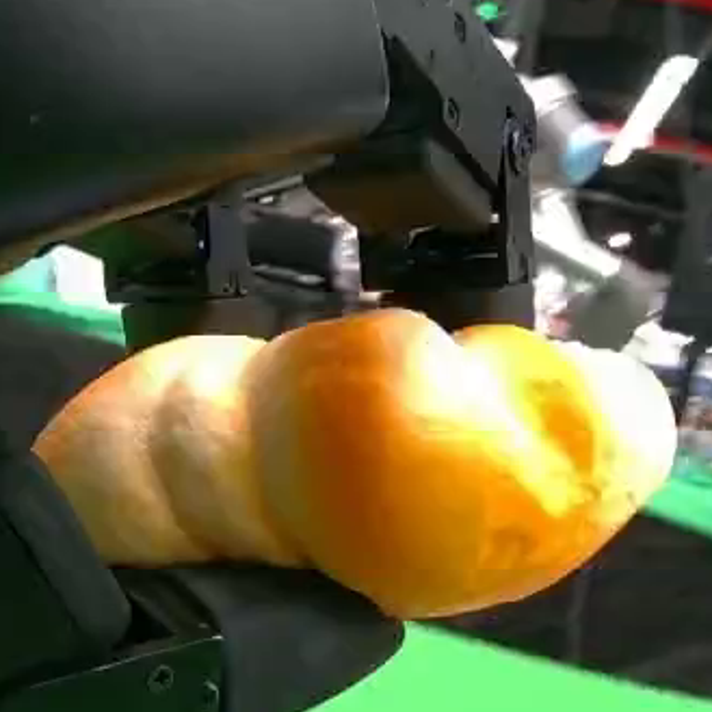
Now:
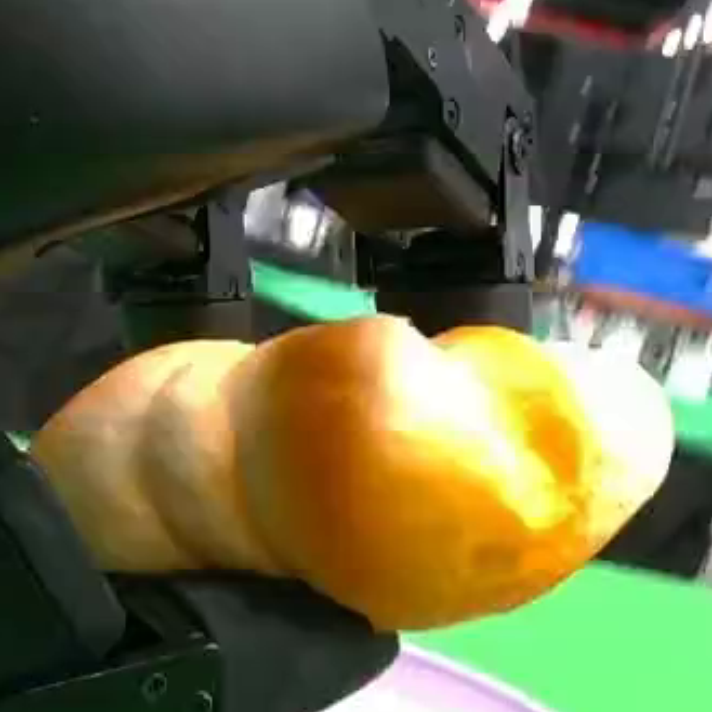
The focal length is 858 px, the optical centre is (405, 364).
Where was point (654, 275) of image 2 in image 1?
out of view
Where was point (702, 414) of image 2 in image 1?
out of view
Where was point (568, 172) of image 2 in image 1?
[710, 299]
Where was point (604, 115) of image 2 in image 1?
out of view
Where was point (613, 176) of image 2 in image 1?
out of view
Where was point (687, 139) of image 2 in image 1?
out of view
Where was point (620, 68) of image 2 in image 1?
out of view
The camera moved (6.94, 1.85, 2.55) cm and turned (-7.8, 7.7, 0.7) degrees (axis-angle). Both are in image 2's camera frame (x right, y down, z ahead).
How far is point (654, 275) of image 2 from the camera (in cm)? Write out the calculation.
Same point in image 1: out of view, so can't triangulate
Estimated depth: about 106.4 cm
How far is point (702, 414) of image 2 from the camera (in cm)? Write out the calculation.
Same point in image 1: out of view, so can't triangulate
Estimated depth: about 100.0 cm
